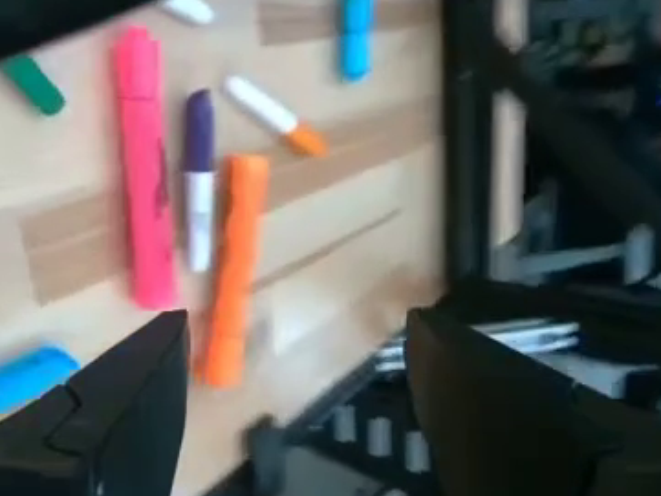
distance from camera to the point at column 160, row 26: 255 millimeters
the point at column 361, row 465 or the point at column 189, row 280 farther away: The point at column 361, row 465
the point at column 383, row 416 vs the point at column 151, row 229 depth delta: 372 millimeters
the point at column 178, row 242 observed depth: 281 millimeters
